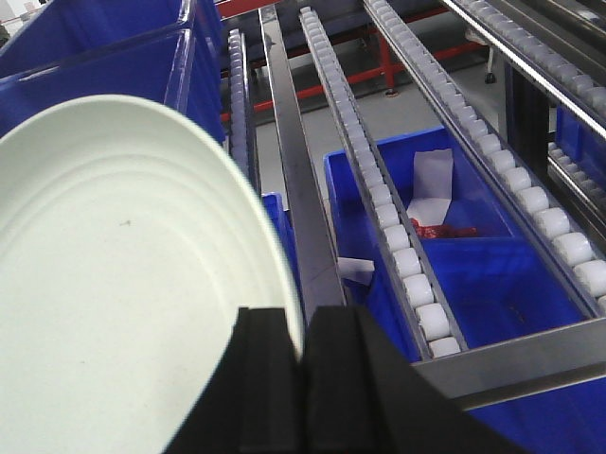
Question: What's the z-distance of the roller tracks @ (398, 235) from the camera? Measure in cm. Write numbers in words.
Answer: Fifty centimetres

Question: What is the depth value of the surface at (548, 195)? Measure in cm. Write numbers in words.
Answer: Forty-nine centimetres

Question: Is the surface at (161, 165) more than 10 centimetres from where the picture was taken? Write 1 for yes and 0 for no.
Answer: 1

